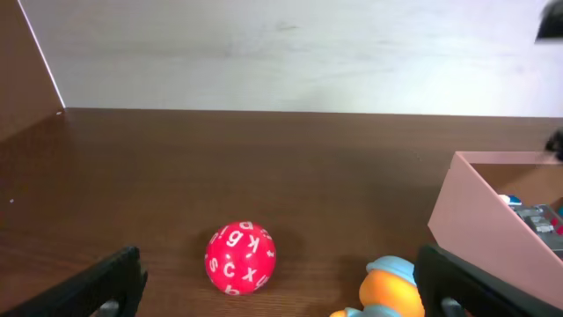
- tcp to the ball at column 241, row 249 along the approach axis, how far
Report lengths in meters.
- 0.103 meters
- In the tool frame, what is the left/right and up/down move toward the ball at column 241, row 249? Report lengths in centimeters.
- 3.2 centimeters left and 9.4 centimeters down
